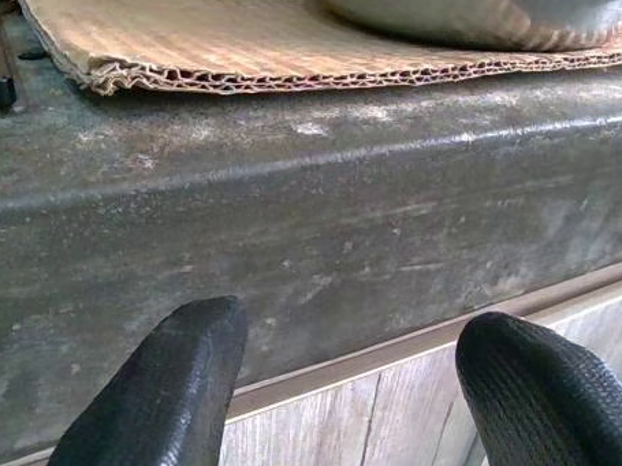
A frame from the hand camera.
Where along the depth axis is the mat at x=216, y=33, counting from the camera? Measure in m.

0.204 metres.

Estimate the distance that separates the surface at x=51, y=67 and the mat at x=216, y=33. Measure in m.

0.058 metres.

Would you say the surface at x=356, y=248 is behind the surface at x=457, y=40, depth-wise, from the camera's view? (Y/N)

N.

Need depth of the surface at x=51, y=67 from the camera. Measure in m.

0.175 metres.

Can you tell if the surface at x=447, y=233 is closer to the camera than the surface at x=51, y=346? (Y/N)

N.

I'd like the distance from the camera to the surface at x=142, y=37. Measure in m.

0.184 metres.

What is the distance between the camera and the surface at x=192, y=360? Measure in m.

0.074 metres.

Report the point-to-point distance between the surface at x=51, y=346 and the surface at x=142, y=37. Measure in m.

0.104 metres.

